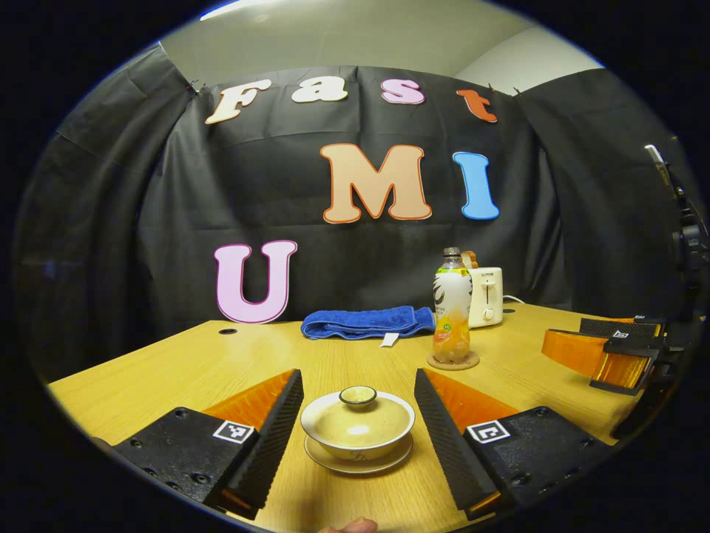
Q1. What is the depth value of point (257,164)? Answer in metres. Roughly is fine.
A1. 0.83 m

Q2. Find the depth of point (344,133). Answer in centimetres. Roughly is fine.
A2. 82 cm

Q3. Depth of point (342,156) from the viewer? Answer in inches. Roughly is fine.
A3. 32 in

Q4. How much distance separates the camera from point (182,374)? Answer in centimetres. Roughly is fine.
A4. 29 cm

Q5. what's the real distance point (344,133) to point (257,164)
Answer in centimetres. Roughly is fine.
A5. 38 cm

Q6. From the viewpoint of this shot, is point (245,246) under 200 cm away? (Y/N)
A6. Y

